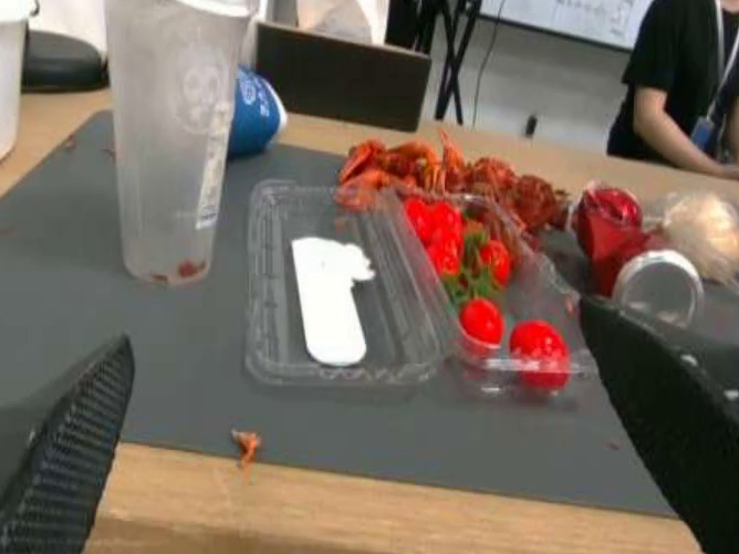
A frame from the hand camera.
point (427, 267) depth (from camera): 34.3 cm.
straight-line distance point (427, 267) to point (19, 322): 23.4 cm.
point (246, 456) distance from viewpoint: 22.9 cm.
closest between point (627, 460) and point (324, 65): Point (627, 460).
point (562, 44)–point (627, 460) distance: 277.3 cm.
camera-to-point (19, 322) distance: 26.1 cm.
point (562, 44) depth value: 278.1 cm.
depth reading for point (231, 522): 20.5 cm.
